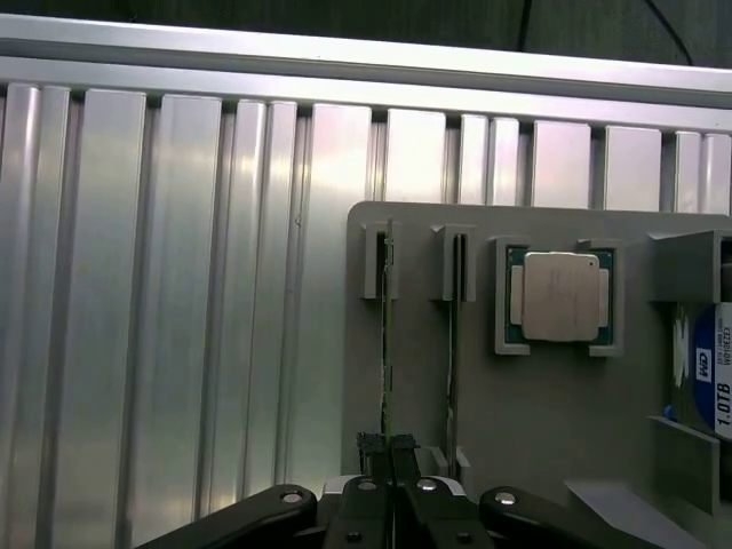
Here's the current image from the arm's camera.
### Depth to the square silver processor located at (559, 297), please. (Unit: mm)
approx. 217 millimetres

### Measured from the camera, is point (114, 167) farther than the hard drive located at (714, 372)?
yes

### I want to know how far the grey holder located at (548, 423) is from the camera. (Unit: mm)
approx. 228 millimetres

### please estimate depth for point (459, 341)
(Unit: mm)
approx. 216 millimetres

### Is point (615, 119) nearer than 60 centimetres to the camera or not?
yes

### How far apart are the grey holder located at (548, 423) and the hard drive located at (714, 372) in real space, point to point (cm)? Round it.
approx. 8 centimetres

